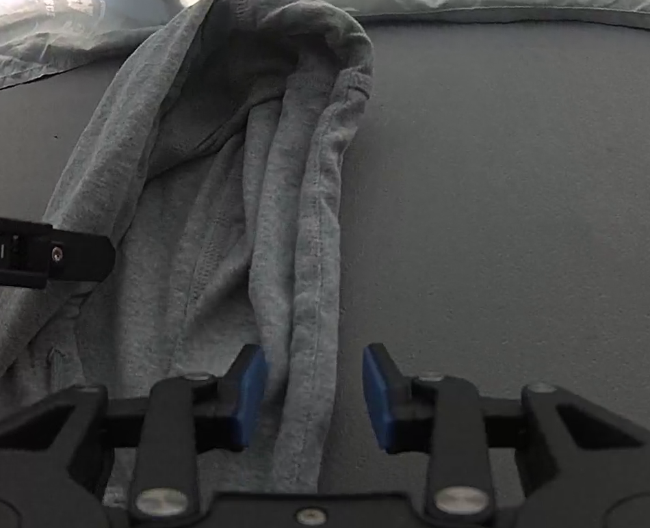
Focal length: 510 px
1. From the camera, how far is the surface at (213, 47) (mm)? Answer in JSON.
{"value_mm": 232}
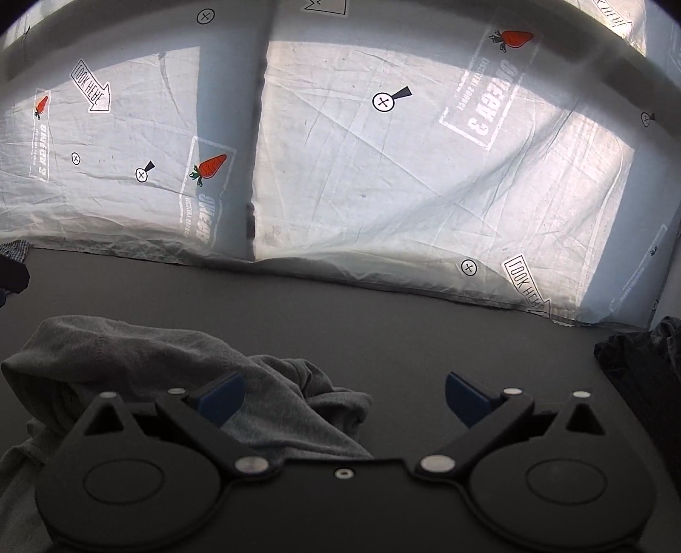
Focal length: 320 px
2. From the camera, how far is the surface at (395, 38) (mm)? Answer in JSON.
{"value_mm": 304}
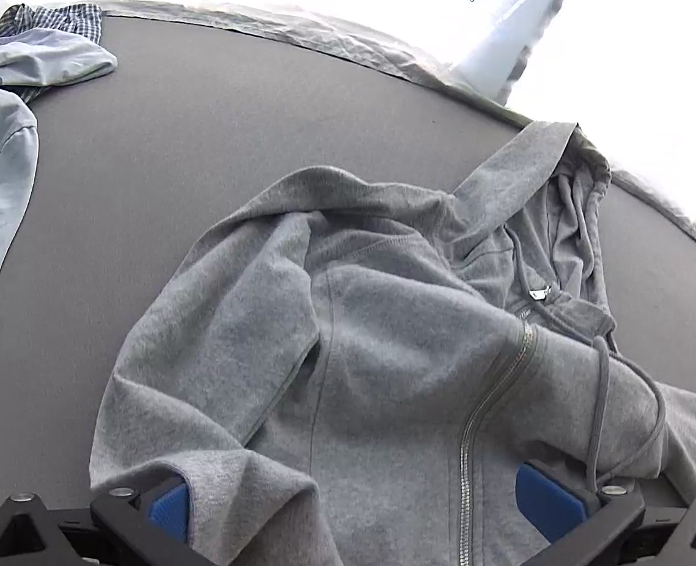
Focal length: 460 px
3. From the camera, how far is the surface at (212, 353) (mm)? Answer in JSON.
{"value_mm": 251}
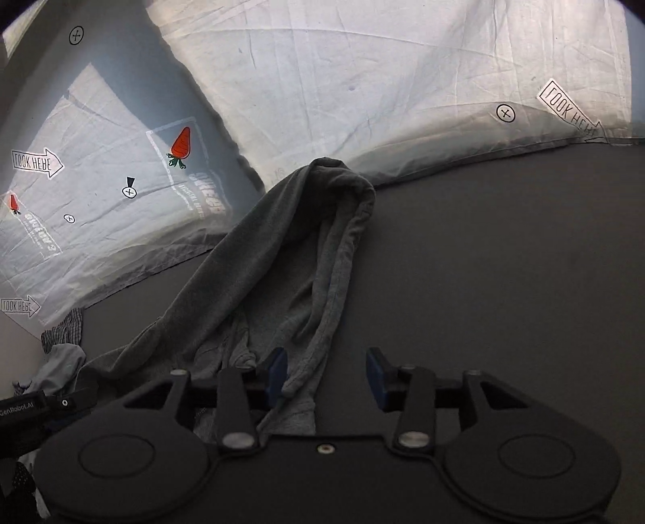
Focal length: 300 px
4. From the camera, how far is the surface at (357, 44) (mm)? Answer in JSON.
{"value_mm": 240}
